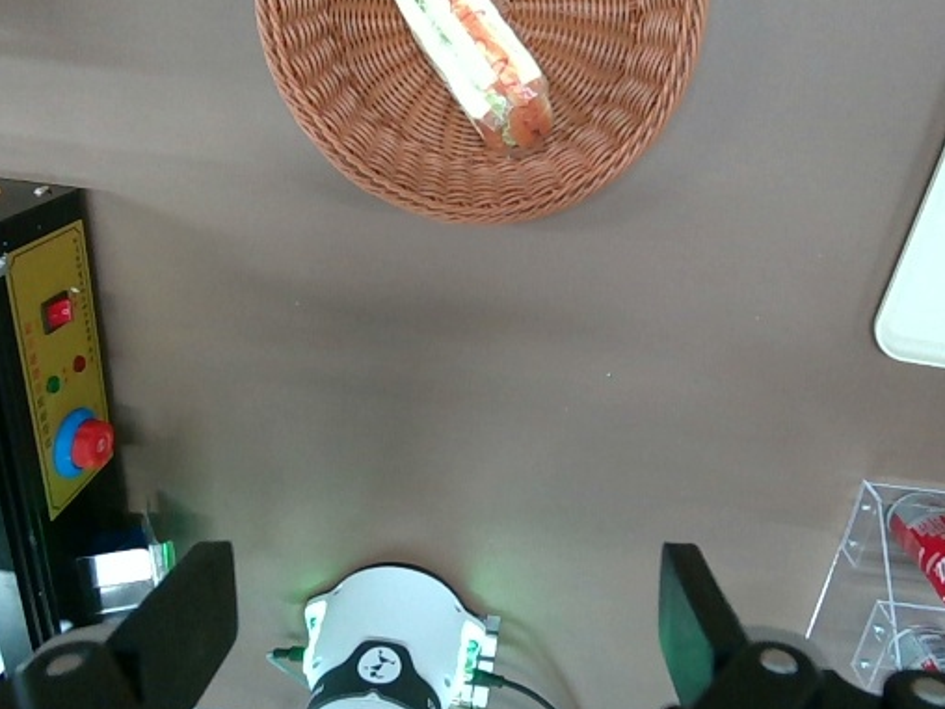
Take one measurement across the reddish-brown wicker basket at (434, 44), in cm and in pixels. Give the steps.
True size ≈ 28.7 cm
Endpoints: (265, 44), (698, 44)
Size in the image = 698 − 265 = 433 px
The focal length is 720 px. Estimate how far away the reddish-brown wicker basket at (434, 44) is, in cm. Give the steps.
Depth = focal length × true size / size in the image = 720 × 28.7 / 433 = 47.7 cm
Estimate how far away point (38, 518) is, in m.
0.58
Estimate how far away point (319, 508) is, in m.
0.71
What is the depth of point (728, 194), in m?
0.56
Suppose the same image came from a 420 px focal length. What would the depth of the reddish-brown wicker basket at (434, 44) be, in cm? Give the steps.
Depth = focal length × true size / size in the image = 420 × 28.7 / 433 = 27.8 cm
